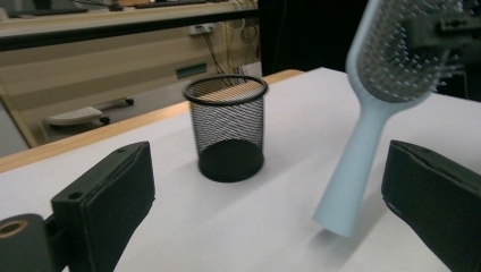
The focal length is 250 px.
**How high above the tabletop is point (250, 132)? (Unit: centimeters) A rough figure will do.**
6 centimeters

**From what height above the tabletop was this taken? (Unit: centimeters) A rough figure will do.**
18 centimeters

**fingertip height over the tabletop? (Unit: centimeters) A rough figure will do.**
12 centimeters

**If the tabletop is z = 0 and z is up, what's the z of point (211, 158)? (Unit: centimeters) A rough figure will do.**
3 centimeters

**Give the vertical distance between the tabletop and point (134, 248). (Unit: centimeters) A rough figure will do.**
0 centimeters

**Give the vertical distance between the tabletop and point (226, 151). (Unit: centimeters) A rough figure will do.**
4 centimeters

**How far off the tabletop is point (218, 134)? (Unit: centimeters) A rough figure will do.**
6 centimeters

